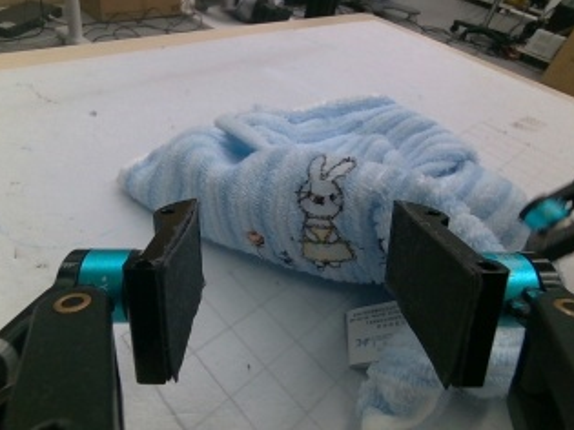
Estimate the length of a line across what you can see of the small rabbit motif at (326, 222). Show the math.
True span ≈ 4.9 cm
Edges: (326, 159), (326, 265)
Span in pixels = 265 − 159 = 106 px
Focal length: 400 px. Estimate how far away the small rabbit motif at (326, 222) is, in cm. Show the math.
Depth = focal length × true span / span in pixels = 400 × 4.9 / 106 = 18.5 cm
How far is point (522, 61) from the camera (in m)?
2.970
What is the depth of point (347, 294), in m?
0.202
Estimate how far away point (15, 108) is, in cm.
27.7
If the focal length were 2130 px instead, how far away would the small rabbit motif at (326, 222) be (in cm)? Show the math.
Depth = focal length × true span / span in pixels = 2130 × 4.9 / 106 = 98.5 cm
